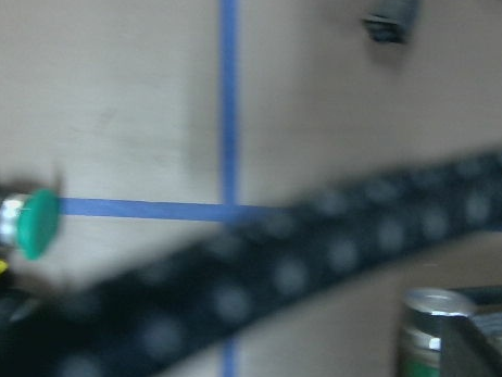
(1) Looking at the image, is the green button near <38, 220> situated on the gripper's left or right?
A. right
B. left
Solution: B
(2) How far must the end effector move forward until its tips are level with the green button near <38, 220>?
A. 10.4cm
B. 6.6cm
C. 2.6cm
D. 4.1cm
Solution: A
